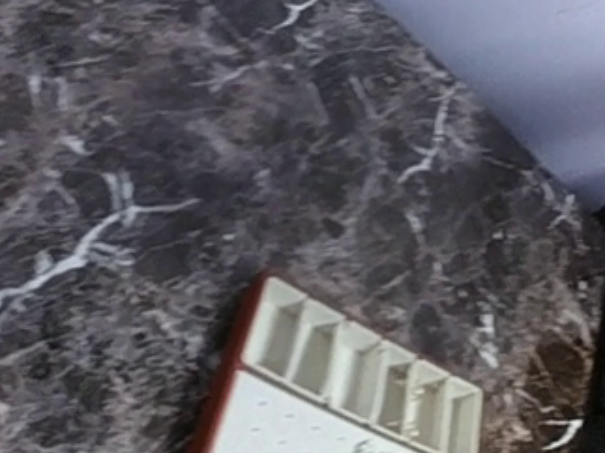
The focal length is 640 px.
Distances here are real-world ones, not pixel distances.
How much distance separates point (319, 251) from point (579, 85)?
0.405 metres

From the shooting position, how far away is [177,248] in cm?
34.0

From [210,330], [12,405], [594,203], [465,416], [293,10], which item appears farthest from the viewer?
[594,203]

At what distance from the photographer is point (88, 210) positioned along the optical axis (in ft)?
1.049

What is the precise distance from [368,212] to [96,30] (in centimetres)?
21.7

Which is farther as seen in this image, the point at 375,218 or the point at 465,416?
the point at 375,218

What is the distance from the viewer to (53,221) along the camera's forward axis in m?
0.305

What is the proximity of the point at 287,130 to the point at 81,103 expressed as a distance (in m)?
0.147

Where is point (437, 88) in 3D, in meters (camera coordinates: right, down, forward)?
(0.127, -0.129, 0.588)

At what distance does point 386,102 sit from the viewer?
0.525m

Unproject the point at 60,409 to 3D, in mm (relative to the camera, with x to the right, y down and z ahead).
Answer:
(-105, 80, 261)

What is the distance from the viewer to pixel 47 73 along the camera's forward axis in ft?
1.139

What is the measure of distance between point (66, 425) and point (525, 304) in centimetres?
35.6

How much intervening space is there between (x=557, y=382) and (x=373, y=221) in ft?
0.618

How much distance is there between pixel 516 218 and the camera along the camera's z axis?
54.1cm

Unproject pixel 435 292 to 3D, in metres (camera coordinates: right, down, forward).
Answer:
(0.090, 0.046, 0.432)

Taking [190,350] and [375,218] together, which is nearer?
[190,350]

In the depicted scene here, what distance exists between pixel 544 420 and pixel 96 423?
0.306 m

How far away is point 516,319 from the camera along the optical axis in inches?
18.29

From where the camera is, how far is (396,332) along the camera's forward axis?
0.394 meters

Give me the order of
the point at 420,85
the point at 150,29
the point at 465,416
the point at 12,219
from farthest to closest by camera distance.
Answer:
the point at 420,85, the point at 150,29, the point at 465,416, the point at 12,219

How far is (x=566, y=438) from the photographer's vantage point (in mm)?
422

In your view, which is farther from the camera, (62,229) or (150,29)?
(150,29)
